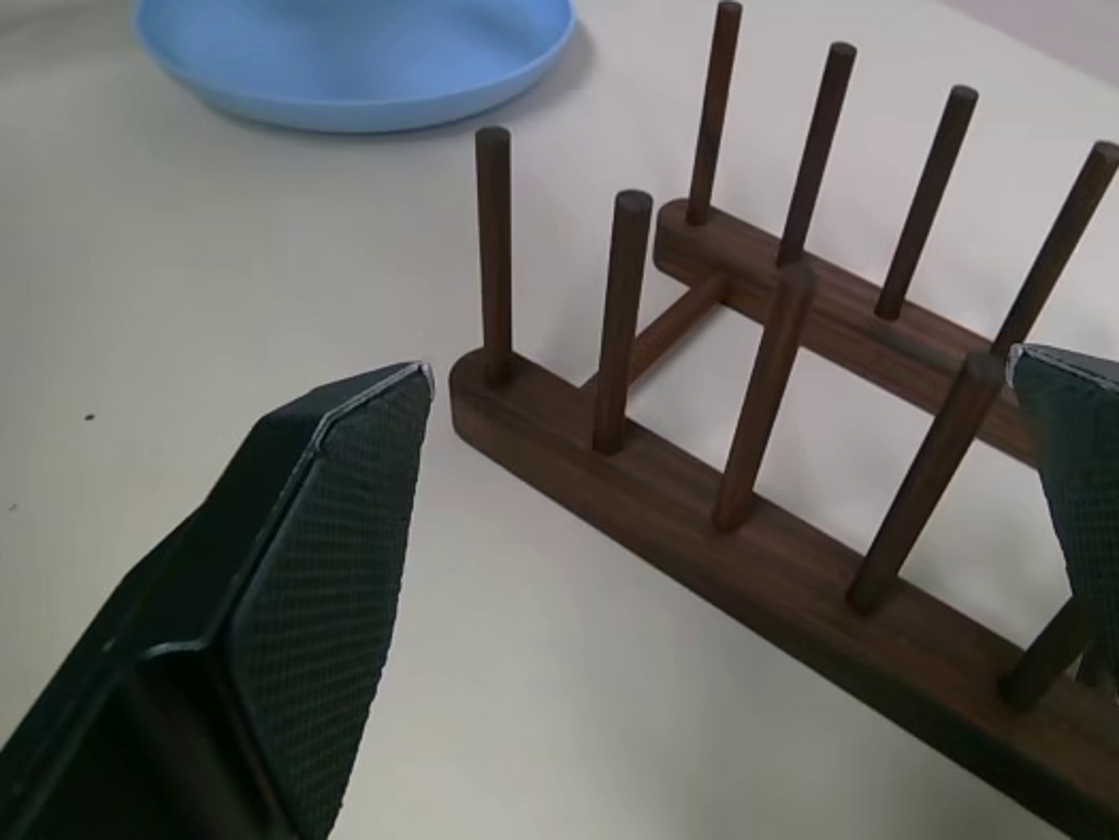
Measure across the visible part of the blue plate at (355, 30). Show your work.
Real size ≈ 18.0 cm
Edges: (137, 30), (570, 30)
Size in pixels = 570 - 137 = 433 px
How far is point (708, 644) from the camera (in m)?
0.20
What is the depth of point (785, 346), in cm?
16.6
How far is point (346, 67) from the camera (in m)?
0.37
